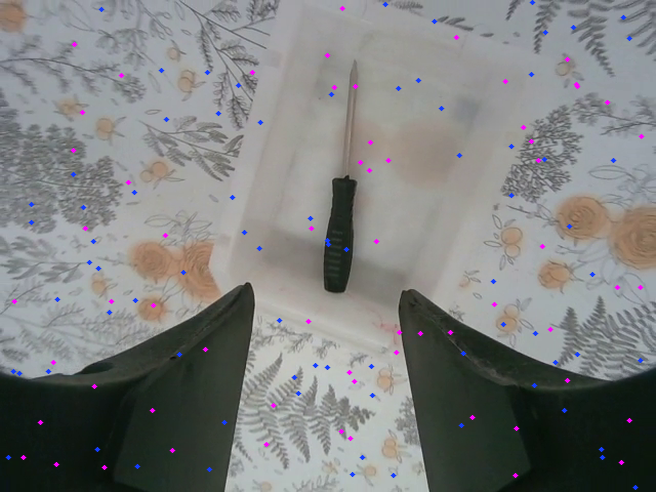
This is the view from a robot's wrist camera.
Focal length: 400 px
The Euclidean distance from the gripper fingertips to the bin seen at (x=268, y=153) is 147 millimetres.
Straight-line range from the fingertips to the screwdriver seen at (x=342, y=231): 111 millimetres.
